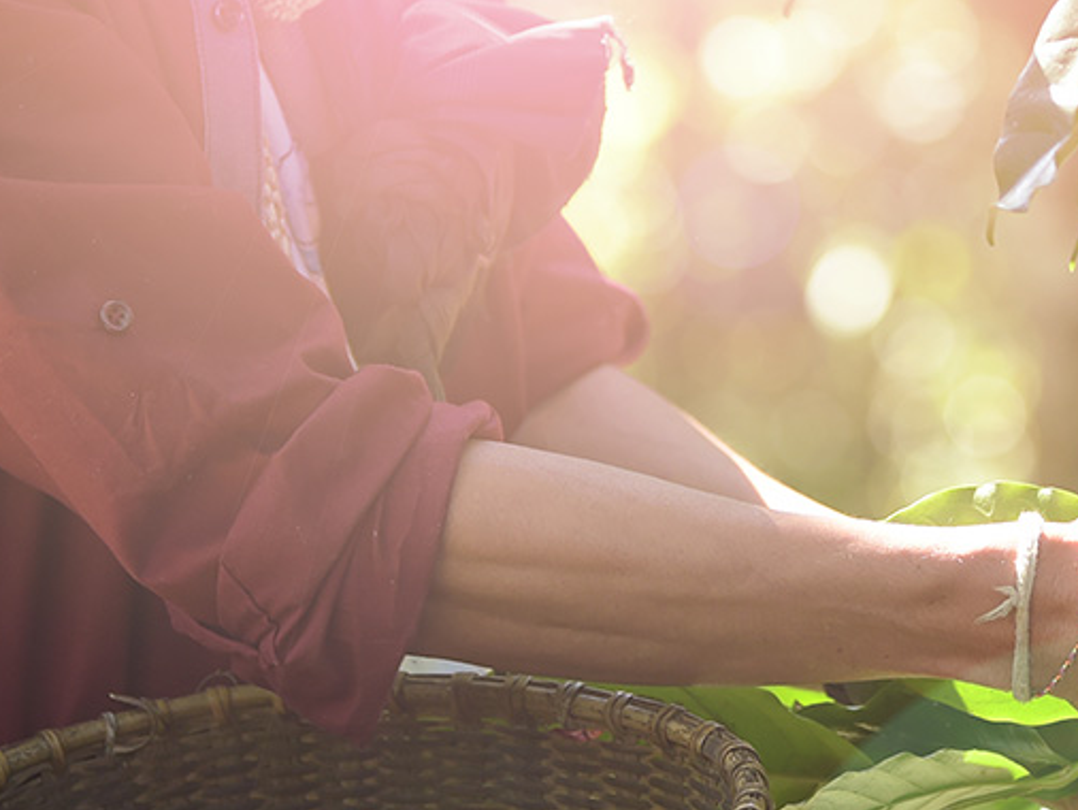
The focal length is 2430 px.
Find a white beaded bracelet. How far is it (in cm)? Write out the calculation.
Location: (1021, 600)
Edge pixels: (1017, 698), (1025, 512)
Size in pixels = √((1025 - 1017)² + (698 - 512)²) = 186 px
Real size ≈ 6.3 cm
Depth = focal length × real size / size in pixels = 2430 × 6.3 / 186 = 82.3 cm
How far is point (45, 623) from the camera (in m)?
0.923
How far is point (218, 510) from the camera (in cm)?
81.1
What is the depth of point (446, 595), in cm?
83.5
